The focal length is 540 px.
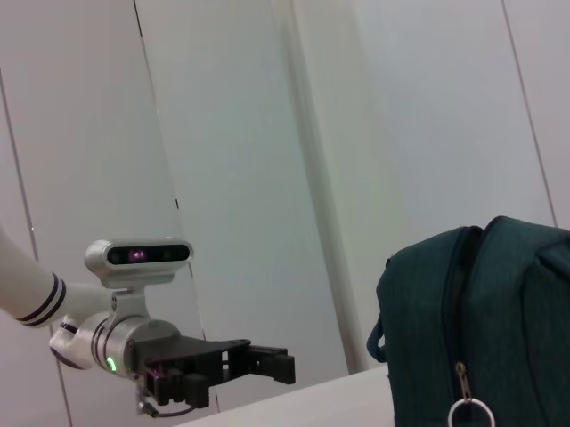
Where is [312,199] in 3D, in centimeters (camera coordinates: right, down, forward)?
(5.7, -4.2, 144.6)

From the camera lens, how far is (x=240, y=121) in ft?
4.699

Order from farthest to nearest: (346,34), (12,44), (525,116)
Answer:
(12,44) → (346,34) → (525,116)

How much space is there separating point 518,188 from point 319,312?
31.38 inches

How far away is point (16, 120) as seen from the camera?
1396 mm

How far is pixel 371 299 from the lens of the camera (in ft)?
4.139

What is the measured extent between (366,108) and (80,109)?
2.527 ft

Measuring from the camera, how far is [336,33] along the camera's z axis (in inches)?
45.38

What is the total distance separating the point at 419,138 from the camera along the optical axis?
932 mm

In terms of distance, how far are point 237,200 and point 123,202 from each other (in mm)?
299

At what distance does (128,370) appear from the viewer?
46.4cm

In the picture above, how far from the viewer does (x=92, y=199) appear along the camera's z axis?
1418 millimetres

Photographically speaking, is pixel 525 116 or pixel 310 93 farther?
pixel 310 93

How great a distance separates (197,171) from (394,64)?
655mm

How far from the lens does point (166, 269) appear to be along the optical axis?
0.540 m

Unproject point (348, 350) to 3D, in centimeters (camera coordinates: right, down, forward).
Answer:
(15.5, 36.4, 144.9)

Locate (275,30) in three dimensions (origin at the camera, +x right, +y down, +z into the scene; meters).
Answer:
(-0.041, -0.493, 1.443)

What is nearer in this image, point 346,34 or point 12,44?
point 346,34

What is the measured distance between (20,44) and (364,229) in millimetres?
999

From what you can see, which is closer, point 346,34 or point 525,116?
point 525,116

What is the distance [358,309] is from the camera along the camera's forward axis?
1359 mm

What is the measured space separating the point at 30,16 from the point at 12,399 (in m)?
0.977

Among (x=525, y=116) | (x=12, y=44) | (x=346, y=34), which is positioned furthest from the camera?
(x=12, y=44)
